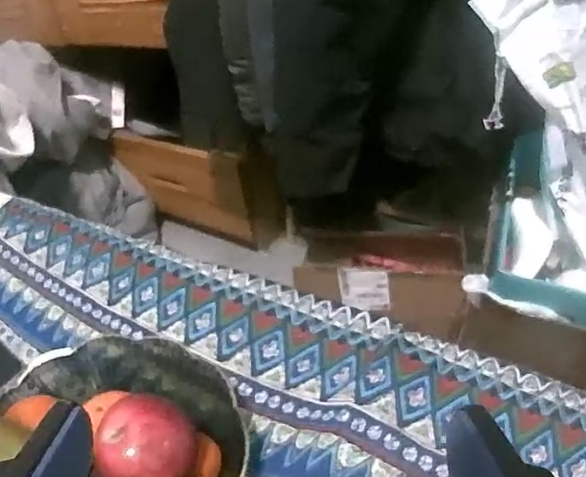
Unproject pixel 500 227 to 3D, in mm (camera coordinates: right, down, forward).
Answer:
(225, -14, 556)

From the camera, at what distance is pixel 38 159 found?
34.68 inches

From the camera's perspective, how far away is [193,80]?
2.377ft

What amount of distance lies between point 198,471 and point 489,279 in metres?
0.370

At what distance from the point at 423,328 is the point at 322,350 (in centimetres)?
40.0

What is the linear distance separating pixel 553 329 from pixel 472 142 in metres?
0.239

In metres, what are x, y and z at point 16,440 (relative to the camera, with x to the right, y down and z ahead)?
(-0.168, 0.121, 0.280)

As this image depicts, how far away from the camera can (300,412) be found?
0.408 m

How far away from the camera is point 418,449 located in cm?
36.5

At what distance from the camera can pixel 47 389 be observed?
43.0 cm

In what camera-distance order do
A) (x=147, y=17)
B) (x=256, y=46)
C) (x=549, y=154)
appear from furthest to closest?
(x=147, y=17) > (x=256, y=46) > (x=549, y=154)

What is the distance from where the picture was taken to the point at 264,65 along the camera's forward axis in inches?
24.91

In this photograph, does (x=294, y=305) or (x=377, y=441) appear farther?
(x=294, y=305)

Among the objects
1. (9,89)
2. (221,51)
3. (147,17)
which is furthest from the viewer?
(147,17)

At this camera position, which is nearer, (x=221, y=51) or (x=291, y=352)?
(x=291, y=352)

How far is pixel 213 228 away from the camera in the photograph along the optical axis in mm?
1089

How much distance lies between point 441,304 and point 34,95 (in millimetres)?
756

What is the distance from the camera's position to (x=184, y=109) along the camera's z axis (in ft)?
2.505

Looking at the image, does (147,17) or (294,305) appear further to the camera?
(147,17)

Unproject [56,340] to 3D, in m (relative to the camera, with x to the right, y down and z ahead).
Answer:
(-0.242, 0.102, 0.505)

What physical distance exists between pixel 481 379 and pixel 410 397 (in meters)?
0.059

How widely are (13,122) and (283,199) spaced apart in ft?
1.744

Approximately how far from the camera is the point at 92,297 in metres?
0.532
